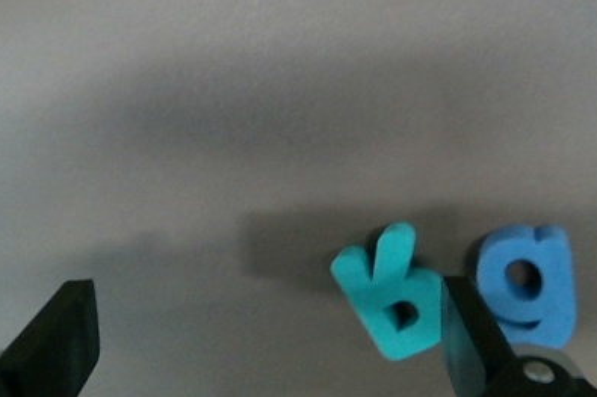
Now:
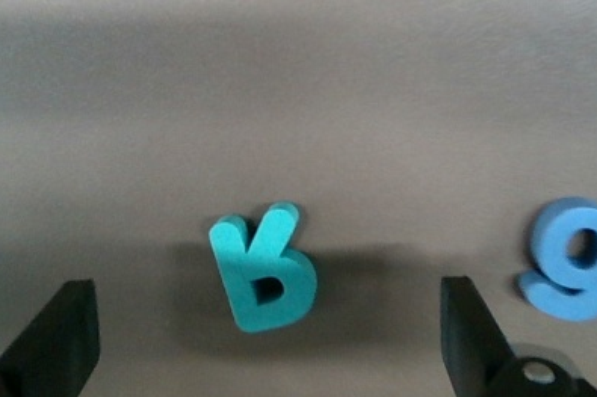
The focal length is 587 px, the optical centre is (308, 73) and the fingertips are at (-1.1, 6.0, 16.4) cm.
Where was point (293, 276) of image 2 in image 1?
[425, 297]
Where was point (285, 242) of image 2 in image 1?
[407, 262]
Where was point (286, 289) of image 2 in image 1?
[420, 310]
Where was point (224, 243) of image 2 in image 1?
[347, 275]
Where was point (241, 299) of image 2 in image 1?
[379, 328]
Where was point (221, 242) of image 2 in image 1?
[343, 274]
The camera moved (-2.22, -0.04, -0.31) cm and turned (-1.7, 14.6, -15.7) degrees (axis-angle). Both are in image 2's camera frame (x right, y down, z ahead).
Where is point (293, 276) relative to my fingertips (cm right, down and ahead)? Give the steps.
Match in image 1: (425, 297)
Lens distortion: small
Corrected for the turn = (425, 297) rotated by (1.7, -14.6, 15.7) degrees = (214, 279)
Parallax in x = 214 - 293 = -79 px
Pixels from centre = 214 - 308 = -94 px
Depth = (focal length * move right - pixels from centre * move ahead) / parallax = (587 * (-2.22) - (-94) * (-0.31)) / (-79) = (-1303.14 - 29.14) / (-79) = -1332.28 / (-79) = 16.9 cm
Right of the camera = (x - centre x) * depth / focal length = (293 - 308) * 16.9 / 587 = -0.4 cm
Down from the camera = (y - centre y) * depth / focal length = (276 - 73) * 16.9 / 587 = 5.8 cm
From the fingertips = (right, down, depth) - fingertips = (-0.4, 5.8, 16.9) - (-1.1, 6.0, 16.4) = (0.7, -0.2, 0.5) cm
Would closing now pinch that exact spot? yes
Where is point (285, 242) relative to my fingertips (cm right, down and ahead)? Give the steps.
Match in image 1: (407, 262)
Lens distortion: small
Corrected for the turn = (407, 262) rotated by (1.7, -14.6, 15.7) degrees = (206, 242)
Parallax in x = 206 - 285 = -79 px
Pixels from centre = 206 - 308 = -102 px
Depth = (focal length * move right - pixels from centre * move ahead) / parallax = (587 * (-2.22) - (-102) * (-0.31)) / (-79) = (-1303.14 - 31.62) / (-79) = -1334.76 / (-79) = 16.9 cm
Right of the camera = (x - centre x) * depth / focal length = (285 - 308) * 16.9 / 587 = -0.7 cm
Down from the camera = (y - centre y) * depth / focal length = (242 - 73) * 16.9 / 587 = 4.9 cm
From the fingertips = (right, down, depth) - fingertips = (-0.7, 4.9, 16.9) - (-1.1, 6.0, 16.4) = (0.4, -1.1, 0.5) cm
Would closing now pinch that exact spot? maybe
